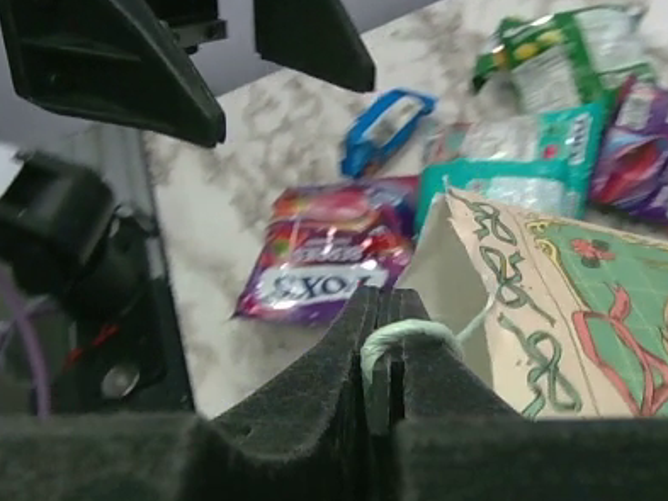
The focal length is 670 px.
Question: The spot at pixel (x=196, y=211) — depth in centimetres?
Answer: 66.1

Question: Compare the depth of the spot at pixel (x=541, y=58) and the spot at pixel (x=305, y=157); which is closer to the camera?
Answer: spot at pixel (x=541, y=58)

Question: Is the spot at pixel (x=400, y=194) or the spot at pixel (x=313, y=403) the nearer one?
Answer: spot at pixel (x=313, y=403)

